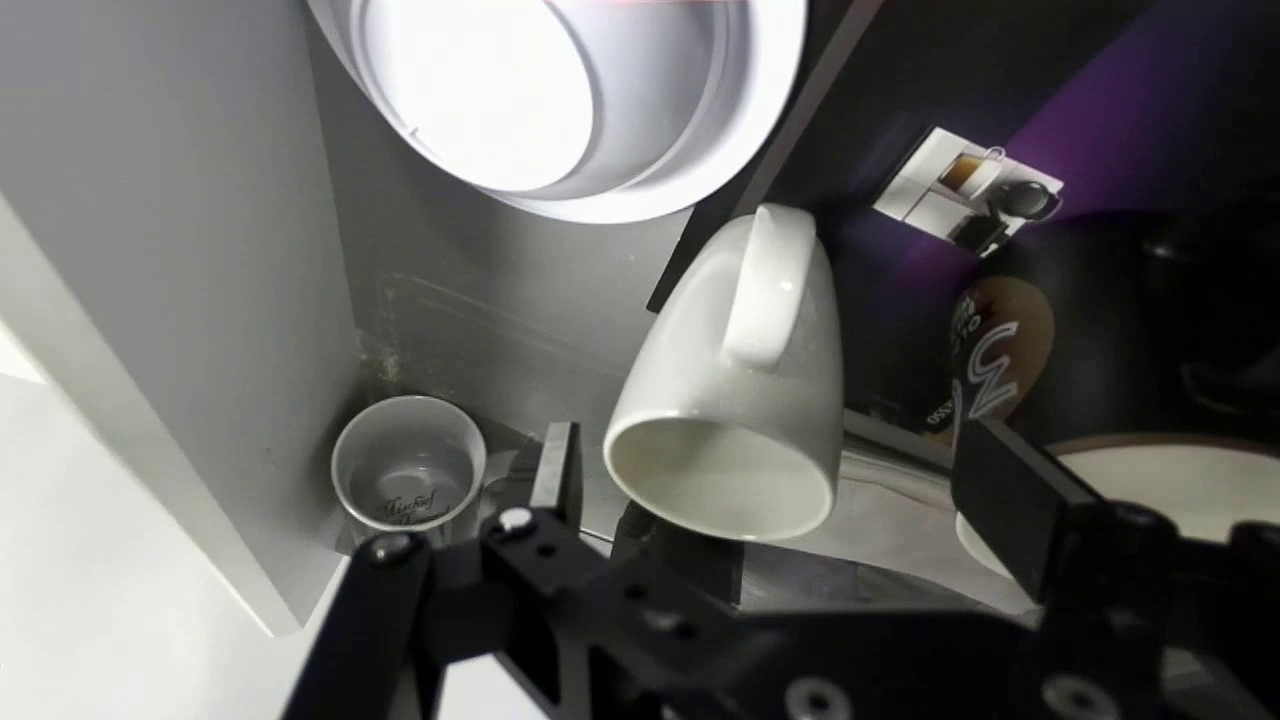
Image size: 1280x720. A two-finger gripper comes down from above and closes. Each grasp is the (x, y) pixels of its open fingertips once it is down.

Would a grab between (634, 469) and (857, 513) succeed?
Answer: No

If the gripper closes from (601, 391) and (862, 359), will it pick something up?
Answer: Yes

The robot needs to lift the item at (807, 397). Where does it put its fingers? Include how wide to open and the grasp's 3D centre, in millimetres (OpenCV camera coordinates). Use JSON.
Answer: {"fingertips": [[600, 366], [877, 436]], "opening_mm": 90, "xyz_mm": [33, 13, 219]}

